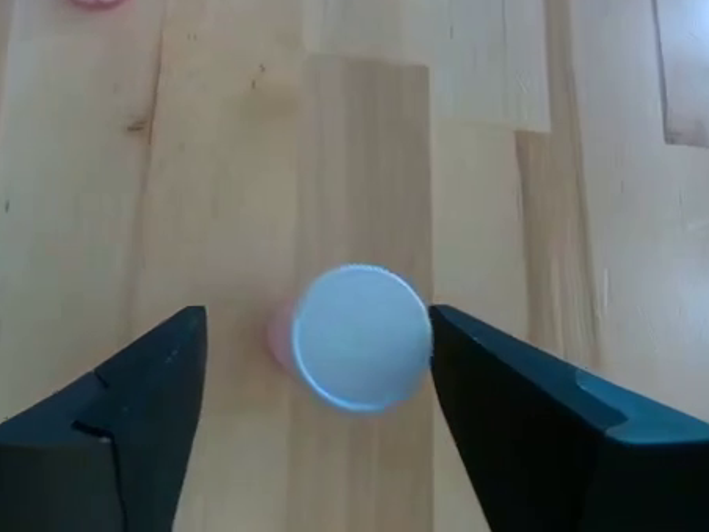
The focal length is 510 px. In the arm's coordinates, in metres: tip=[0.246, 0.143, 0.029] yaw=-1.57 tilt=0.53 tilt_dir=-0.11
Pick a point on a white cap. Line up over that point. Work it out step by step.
White cap: at (363, 338)
Where the gripper would land: (332, 338)
Gap right in the image: about 0.006 m
Gap up in the image: about 0.000 m
Image right, in the arm's axes = (cos(yaw), sin(yaw)) = (cos(-1.57), sin(-1.57)) = (0.001, -1.000)
Image up, in the arm's axes = (-sin(yaw), cos(yaw)) = (1.000, 0.001)
Move = gap right * image right + gap up * image up = 0.006 * (0.001, -1.000) + 0.000 * (1.000, 0.001) = (0.000, -0.006) m
Goal = tip + move = (0.246, 0.143) + (0.000, -0.006) = (0.246, 0.137) m
Length of the move = sqrt(0.000^2 + (-0.006)^2) = 0.006 m
Lined up to begin with (within 0.02 m)? 0.006 < 0.02, so yes
